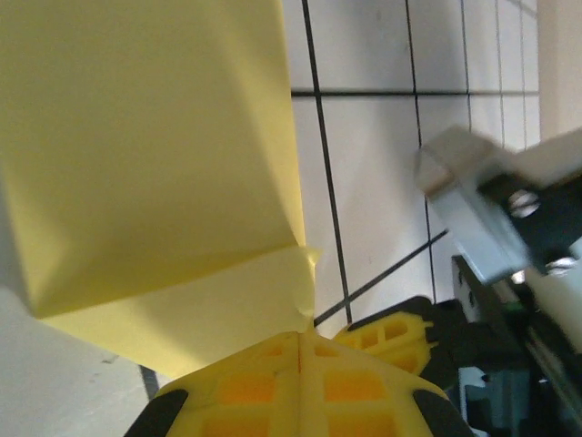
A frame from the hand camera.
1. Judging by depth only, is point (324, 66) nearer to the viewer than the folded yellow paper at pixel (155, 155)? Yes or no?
no
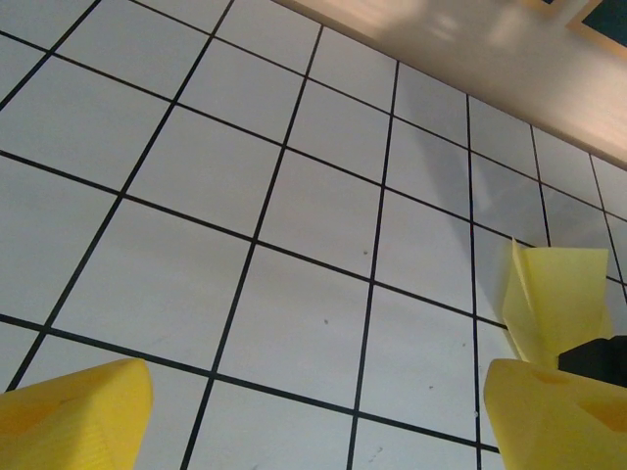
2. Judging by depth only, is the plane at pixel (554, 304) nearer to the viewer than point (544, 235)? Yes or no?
yes
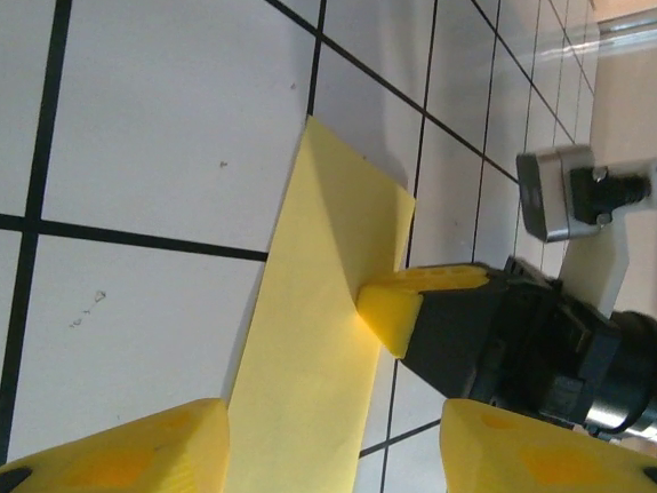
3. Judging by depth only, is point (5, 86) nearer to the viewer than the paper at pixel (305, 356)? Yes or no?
yes
